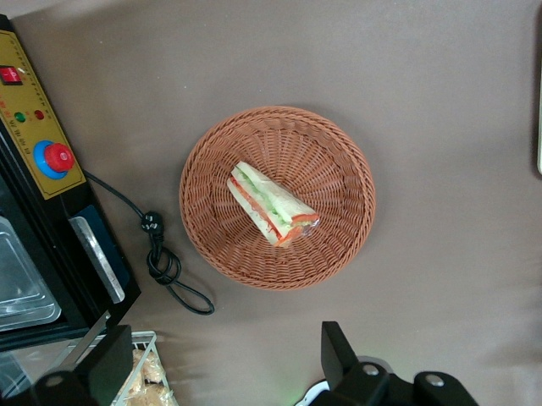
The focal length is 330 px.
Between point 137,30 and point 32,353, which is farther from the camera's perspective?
point 32,353

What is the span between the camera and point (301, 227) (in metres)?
0.449

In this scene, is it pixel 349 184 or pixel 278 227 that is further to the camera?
pixel 349 184

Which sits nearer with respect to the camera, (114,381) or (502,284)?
(114,381)

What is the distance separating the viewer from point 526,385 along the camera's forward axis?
0.631 m

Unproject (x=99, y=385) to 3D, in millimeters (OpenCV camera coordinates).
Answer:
(-61, 62, 114)

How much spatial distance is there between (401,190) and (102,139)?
19.29 inches

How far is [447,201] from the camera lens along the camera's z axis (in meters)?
0.523

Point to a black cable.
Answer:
[166, 266]

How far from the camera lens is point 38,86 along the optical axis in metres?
0.486

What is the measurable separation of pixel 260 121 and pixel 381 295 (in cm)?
37.3

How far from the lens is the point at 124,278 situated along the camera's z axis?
57.1 cm

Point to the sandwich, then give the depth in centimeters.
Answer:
(272,205), 44.6 centimeters

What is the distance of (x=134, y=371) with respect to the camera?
0.602 meters

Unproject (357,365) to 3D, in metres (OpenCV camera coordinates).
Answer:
(0.029, 0.054, 0.112)

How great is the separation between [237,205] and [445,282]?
386 millimetres

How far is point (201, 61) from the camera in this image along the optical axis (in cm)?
48.1

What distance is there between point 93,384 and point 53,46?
552mm

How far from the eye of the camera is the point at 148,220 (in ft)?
1.766

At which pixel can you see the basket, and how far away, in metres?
(334,156), 0.498 metres
